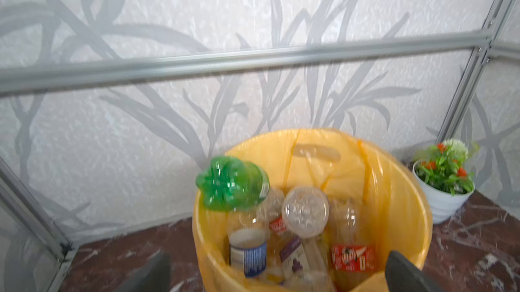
Query: Question for the scene: gripper goes 50 cm ahead in its facing direction — is the bin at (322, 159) still beyond it? Write 1 for yes and 0 for no.
Result: 0
Query: Tell me the sideways distance I'd have to cover to line up with the green bottle. Use centimeters. Use a full sentence.
Result: To line the gripper up with the green bottle, it needs to move 4.8 cm left.
Query: remaining end effector advance to the green bottle? Use centimeters. Use a full sentence.
Result: To be level with the green bottle, the gripper must still advance 13.5 cm.
Query: The bin sideways from the fingers: how far? Use centimeters. Use a full sentence.
Result: The side-to-side move that centers the gripper on the bin is 8.5 cm right.
